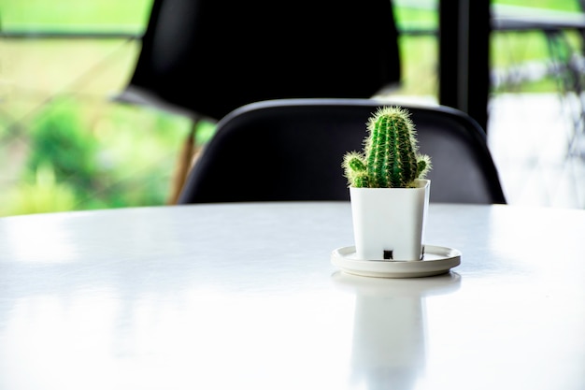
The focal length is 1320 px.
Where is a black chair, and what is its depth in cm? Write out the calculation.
Location: (321, 147)
Edge pixels: (200, 155), (489, 152)
Span in the image = √((489 − 200)² + (155 − 152)²) = 289 px
True span ≈ 41.9 cm
Distance = focal length × true span / span in the image = 1320 × 41.9 / 289 = 191.4 cm
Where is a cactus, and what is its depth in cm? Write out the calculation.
Location: (387, 153)
Edge pixels: (366, 186), (409, 113)
Span in the image = √((409 − 366)² + (186 − 113)²) = 85 px
True span ≈ 6.8 cm
Distance = focal length × true span / span in the image = 1320 × 6.8 / 85 = 105.6 cm
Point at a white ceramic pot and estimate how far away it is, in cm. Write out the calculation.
Location: (390, 222)
Edge pixels: (355, 254), (430, 183)
Span in the image = √((430 − 355)² + (254 − 183)²) = 103 px
True span ≈ 8.3 cm
Distance = focal length × true span / span in the image = 1320 × 8.3 / 103 = 106.4 cm
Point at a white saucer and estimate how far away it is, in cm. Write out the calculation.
Location: (398, 267)
Edge pixels: (333, 264), (460, 262)
Span in the image = √((460 − 333)² + (264 − 262)²) = 127 px
True span ≈ 10.0 cm
Distance = focal length × true span / span in the image = 1320 × 10.0 / 127 = 103.9 cm
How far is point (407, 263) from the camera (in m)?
1.019
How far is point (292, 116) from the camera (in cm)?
193.2
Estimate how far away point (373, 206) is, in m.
1.059
